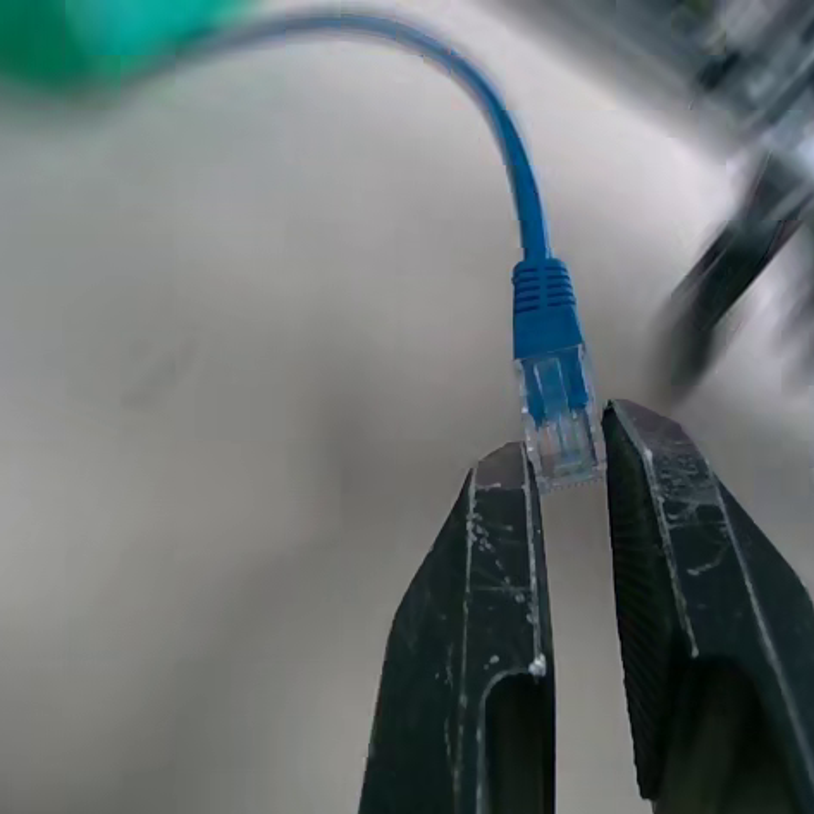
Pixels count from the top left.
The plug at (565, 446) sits 9.5 centimetres from the camera.
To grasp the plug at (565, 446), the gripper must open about 1.0 centimetres.
